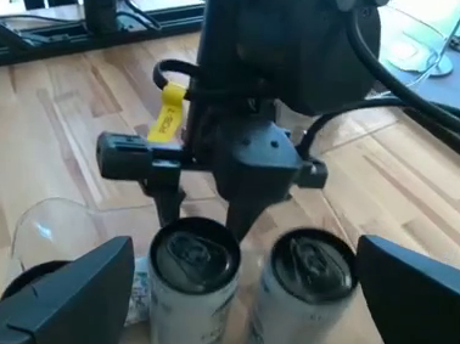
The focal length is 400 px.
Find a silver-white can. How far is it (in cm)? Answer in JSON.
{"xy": [307, 286], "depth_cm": 23.6}
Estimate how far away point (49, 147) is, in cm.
50.8
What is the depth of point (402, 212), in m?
0.485
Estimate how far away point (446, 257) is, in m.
0.444
